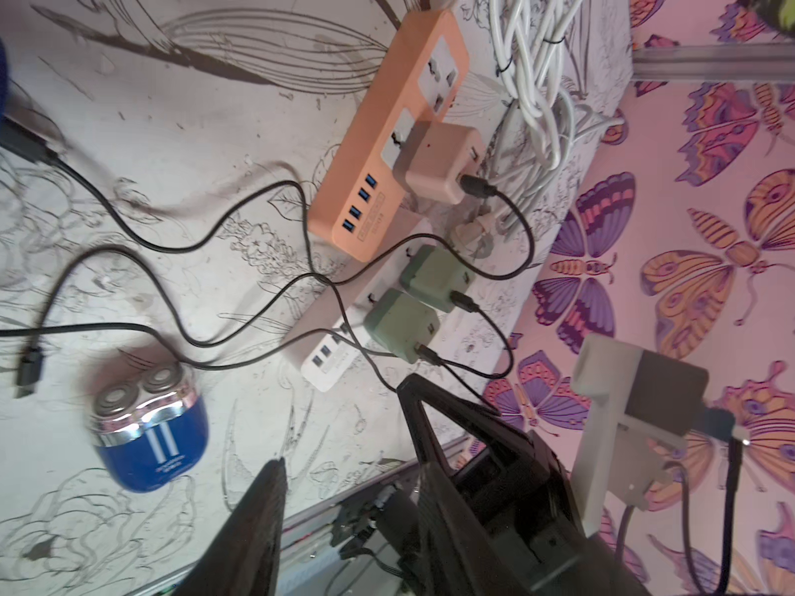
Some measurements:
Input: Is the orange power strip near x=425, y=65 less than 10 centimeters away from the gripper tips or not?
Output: no
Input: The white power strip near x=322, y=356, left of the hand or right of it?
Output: left
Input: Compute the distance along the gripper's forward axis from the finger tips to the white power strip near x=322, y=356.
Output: 14.6 centimeters
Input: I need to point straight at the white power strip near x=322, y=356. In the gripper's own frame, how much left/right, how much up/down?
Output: 2.5 centimeters to the left and 6.9 centimeters down
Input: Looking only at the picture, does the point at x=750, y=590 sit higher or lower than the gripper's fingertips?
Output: lower
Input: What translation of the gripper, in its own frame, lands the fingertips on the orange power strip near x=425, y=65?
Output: 4.6 centimeters to the right, 11.3 centimeters up and 19.4 centimeters forward
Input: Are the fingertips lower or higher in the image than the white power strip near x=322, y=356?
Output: lower
